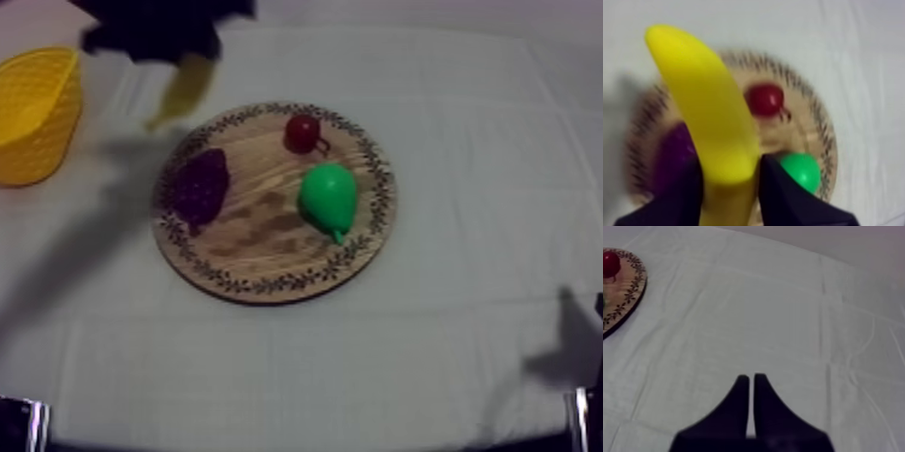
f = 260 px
Out of the spot at pixel column 887, row 52 and the spot at pixel column 661, row 8, the one further from the camera is the spot at pixel column 887, row 52.
The spot at pixel column 748, row 19 appears at a camera distance of 41.1 centimeters.
The vector from the spot at pixel column 815, row 48 to the spot at pixel column 655, row 146 has a length of 31.5 centimeters.
The spot at pixel column 815, row 48 appears at a camera distance of 44.7 centimeters.
The distance between the lens and the spot at pixel column 858, row 116 is 46.3 centimeters.
Of the spot at pixel column 655, row 146 and the spot at pixel column 758, row 26, the camera is farther from the spot at pixel column 758, row 26.
